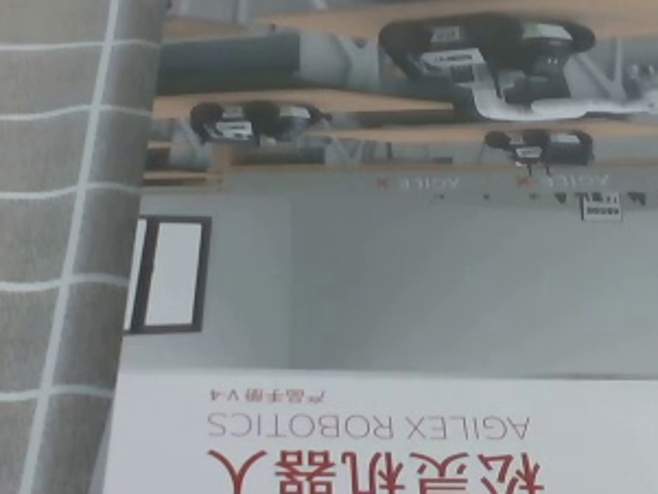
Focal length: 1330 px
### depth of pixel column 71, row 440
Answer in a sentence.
I'd say 28.7 cm.

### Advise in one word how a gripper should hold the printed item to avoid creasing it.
Gently

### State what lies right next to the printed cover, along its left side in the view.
checked fabric

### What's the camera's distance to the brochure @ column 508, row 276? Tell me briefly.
29.9 cm or so.

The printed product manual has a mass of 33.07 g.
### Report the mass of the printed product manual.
33.07 g

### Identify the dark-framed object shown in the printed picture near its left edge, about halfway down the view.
It is a window with a dark frame and bright panes.

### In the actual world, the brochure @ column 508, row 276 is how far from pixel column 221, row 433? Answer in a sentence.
I get 7.8 cm.

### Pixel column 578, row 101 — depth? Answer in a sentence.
I'd say 35.8 cm.

